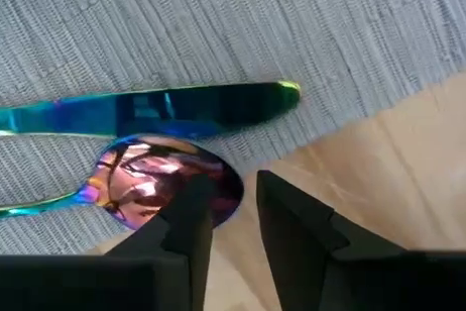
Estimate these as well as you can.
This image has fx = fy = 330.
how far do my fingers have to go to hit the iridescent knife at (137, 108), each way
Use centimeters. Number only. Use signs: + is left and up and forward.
+3.7, +2.0, +2.4
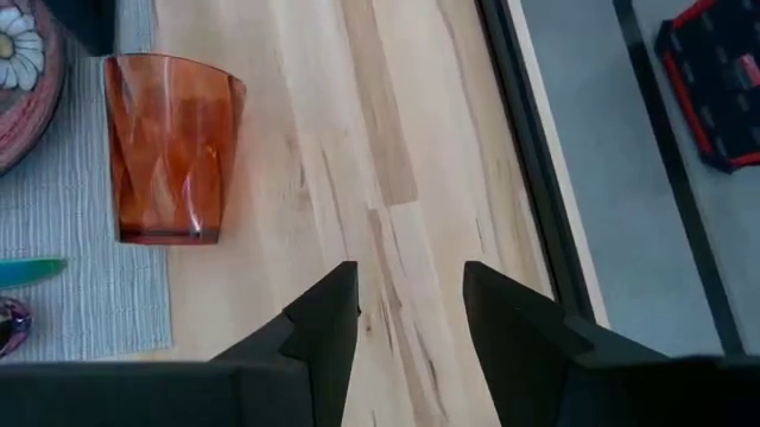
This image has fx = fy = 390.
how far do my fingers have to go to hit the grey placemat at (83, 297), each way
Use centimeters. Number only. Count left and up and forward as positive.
+22.7, -9.9, +14.5
